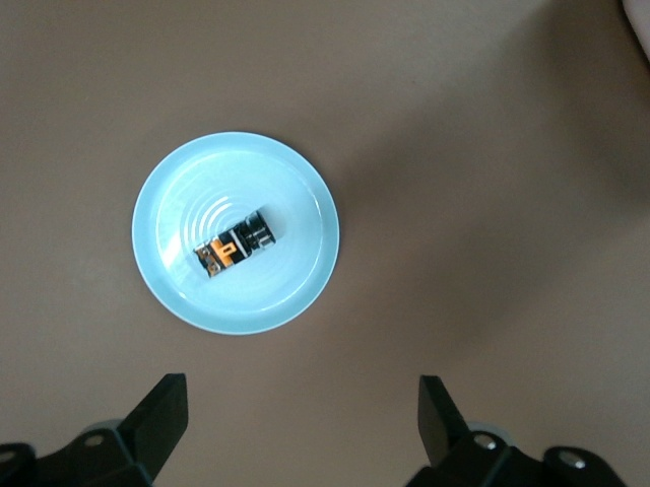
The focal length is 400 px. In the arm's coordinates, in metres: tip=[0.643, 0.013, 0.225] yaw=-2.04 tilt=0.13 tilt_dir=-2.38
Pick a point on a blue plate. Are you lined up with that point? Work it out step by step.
Blue plate: pixel (296, 295)
Spot straight below the gripper: (290, 283)
Offset right in the image ≈ 0.005 m
Offset up in the image ≈ -0.012 m
Image right, in the arm's axes = (cos(yaw), sin(yaw)) = (cos(-2.04), sin(-2.04)) = (-0.452, -0.892)
Image up, in the arm's axes = (-sin(yaw), cos(yaw)) = (0.892, -0.452)
Move = offset right * image right + offset up * image up = 0.005 * (-0.452, -0.892) + (-0.012) * (0.892, -0.452) = (-0.013, 0.001) m
Goal = tip + move = (0.643, 0.013) + (-0.013, 0.001) = (0.630, 0.014) m
Length of the move = sqrt((-0.013)^2 + 0.001^2) = 0.013 m
Lined up (within 0.02 m)? 0.013 < 0.02, so yes
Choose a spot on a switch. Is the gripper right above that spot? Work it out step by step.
Switch: pixel (235, 246)
Spot straight below the gripper: (290, 283)
Offset right in the image ≈ -0.047 m
Offset up in the image ≈ 0.042 m
Image right, in the arm's axes = (cos(yaw), sin(yaw)) = (cos(-2.04), sin(-2.04)) = (-0.452, -0.892)
Image up, in the arm's axes = (-sin(yaw), cos(yaw)) = (0.892, -0.452)
Move = offset right * image right + offset up * image up = -0.047 * (-0.452, -0.892) + 0.042 * (0.892, -0.452) = (0.059, 0.023) m
Goal = tip + move = (0.643, 0.013) + (0.059, 0.023) = (0.702, 0.036) m
Length of the move = sqrt(0.059^2 + 0.023^2) = 0.063 m
Lined up (within 0.02 m)? 0.063 >= 0.02, so no
